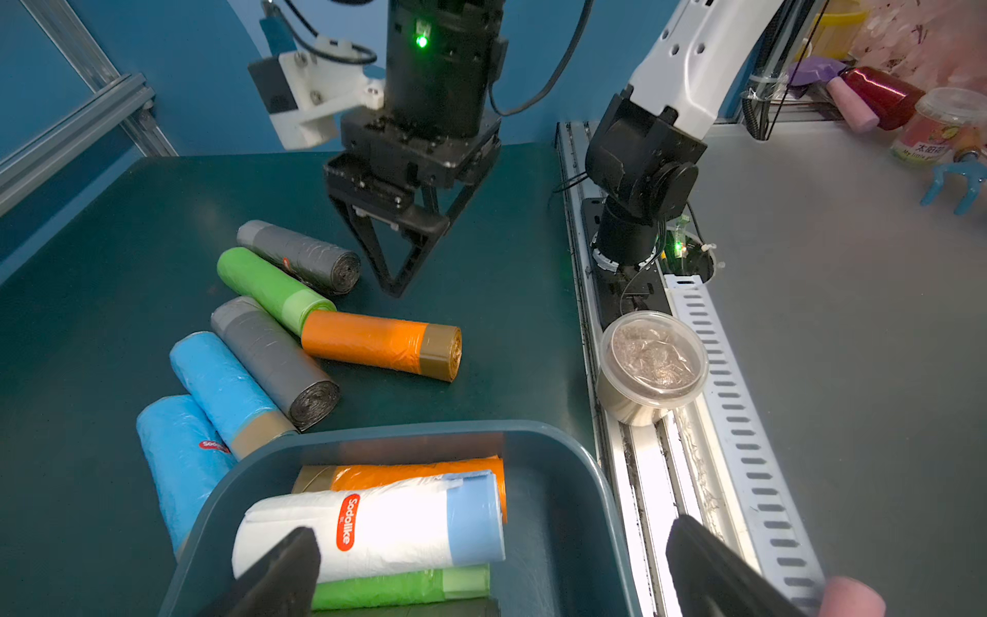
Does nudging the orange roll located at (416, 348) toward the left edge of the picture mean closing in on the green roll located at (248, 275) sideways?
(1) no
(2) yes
(2) yes
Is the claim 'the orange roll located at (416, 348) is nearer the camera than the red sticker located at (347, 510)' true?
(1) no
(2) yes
(1) no
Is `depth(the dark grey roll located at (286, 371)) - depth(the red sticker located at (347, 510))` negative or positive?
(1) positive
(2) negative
(1) positive
